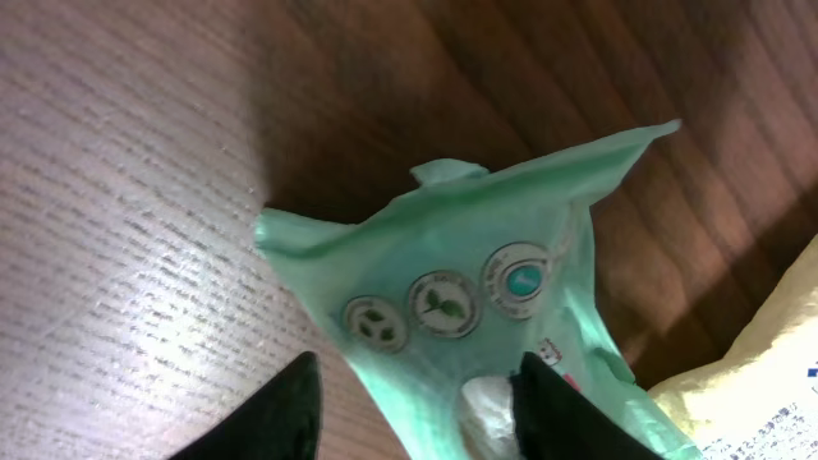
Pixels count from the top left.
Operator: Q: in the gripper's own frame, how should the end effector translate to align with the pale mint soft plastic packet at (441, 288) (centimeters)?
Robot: 0.7 right; 2.6 up
